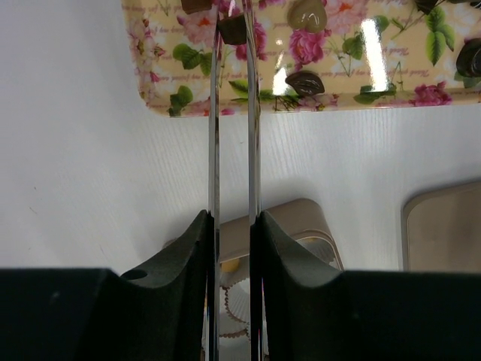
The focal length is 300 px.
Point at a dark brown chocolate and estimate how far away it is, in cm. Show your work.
Location: (304, 82)
Edges: (292, 87), (320, 79)
Size in the image = sqrt((320 - 292)**2 + (87 - 79)**2) = 29 px
True size ~ 2.3 cm
Distance from the camera = focal length * true size / size in the image = 300 * 2.3 / 29 = 23.8 cm
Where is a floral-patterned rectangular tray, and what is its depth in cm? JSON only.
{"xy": [383, 54], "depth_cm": 23.2}
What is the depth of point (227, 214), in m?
0.306
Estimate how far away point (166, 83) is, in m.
0.249
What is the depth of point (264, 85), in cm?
24.6
